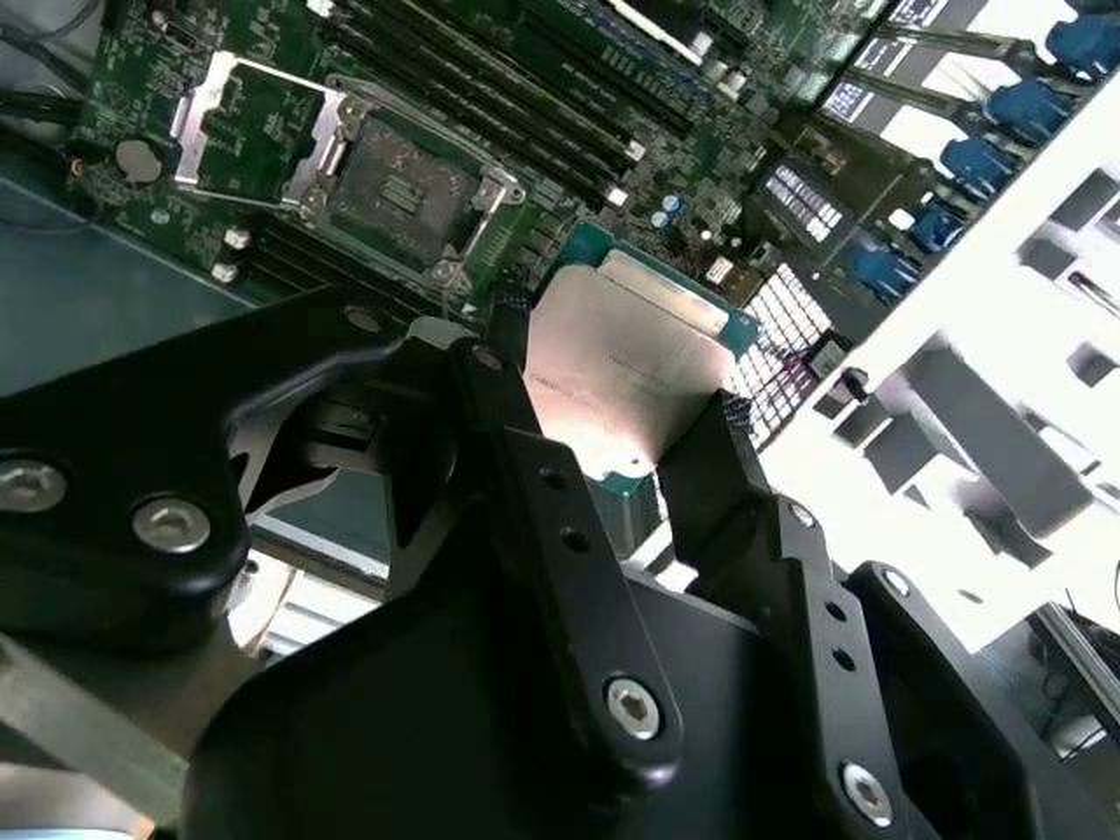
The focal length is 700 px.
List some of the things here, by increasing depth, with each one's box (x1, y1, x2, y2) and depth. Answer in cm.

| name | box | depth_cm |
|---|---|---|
| blue cable connector | [985, 79, 1074, 145] | 20.4 |
| blue cable connector | [940, 136, 1018, 201] | 21.3 |
| blue cable connector | [906, 198, 966, 254] | 22.7 |
| blue cable connector | [847, 245, 920, 301] | 23.2 |
| black RAM slot | [525, 9, 693, 138] | 30.4 |
| black RAM slot | [334, 24, 609, 208] | 30.6 |
| metal CPU socket bracket | [170, 51, 527, 292] | 31.0 |
| black RAM slot | [366, 18, 625, 184] | 31.0 |
| black RAM slot | [340, 0, 632, 173] | 32.2 |
| green computer motherboard | [72, 0, 882, 320] | 32.6 |

